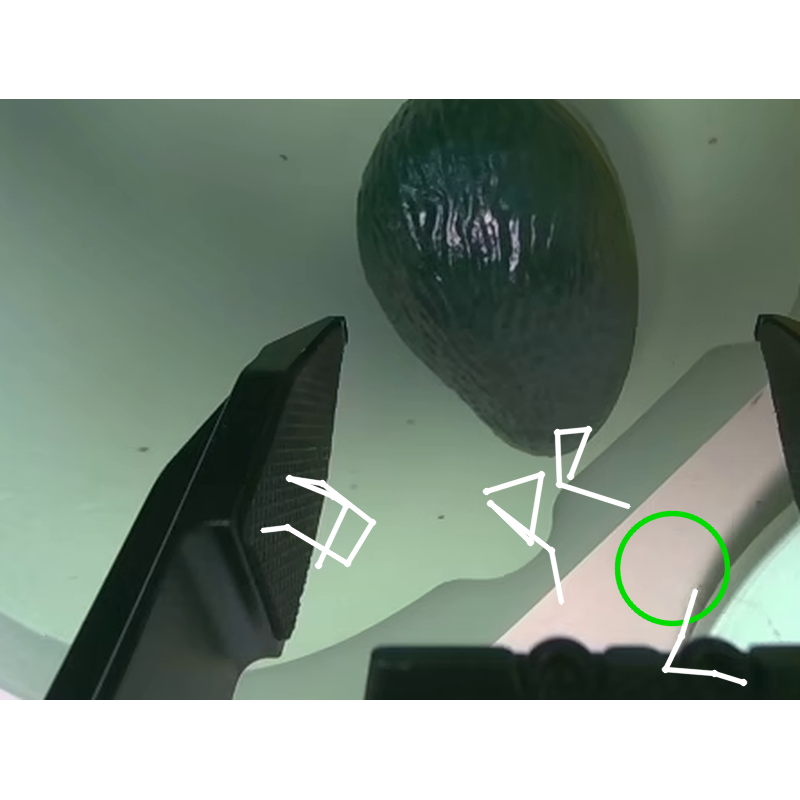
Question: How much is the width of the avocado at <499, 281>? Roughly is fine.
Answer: 0.08m

